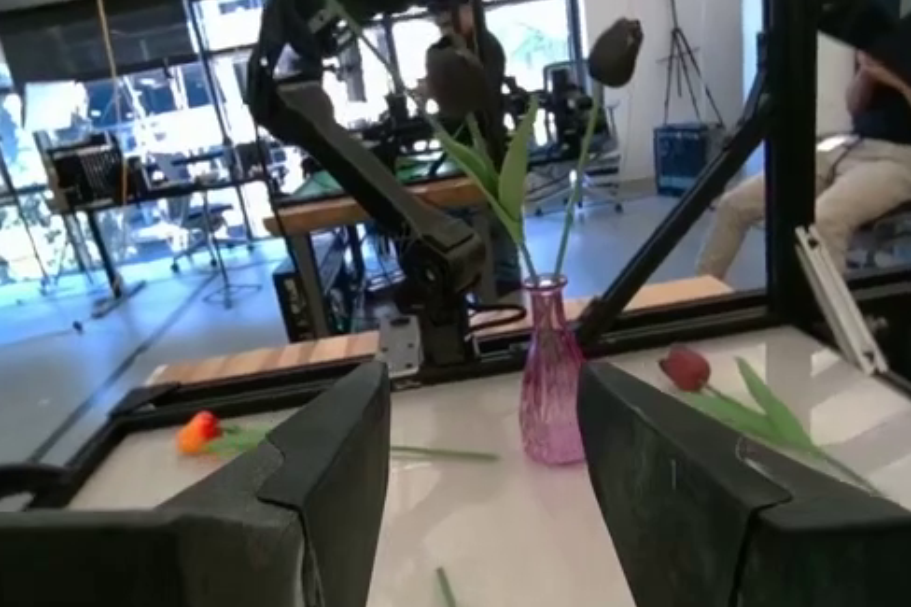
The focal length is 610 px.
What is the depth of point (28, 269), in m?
4.342
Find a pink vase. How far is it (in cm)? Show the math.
Pixel: (553, 441)
Edge pixels: (551, 277), (551, 464)
Span in the image = 464 - 277 = 187 px
Physical span: about 14.8 cm
Distance from the camera = focal length * physical span / span in the image = 610 * 14.8 / 187 = 48.3 cm
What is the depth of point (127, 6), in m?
4.053
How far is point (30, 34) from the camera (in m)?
4.090
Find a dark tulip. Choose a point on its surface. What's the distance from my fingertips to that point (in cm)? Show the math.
Where the fingertips would meet: at (484, 391), depth: about 11.0 cm
Dark tulip: at (686, 367), depth: about 52.9 cm
Forward = object depth - fingertip depth = 52.9 - 11.0 = 41.9 cm
Right of the fingertips: about 21.7 cm
Down from the fingertips: about 5.2 cm
Straight-line distance = sqrt(forward^2 + right^2 + down^2) = sqrt(41.9^2 + 21.7^2 + 5.2^2) = 47.5 cm
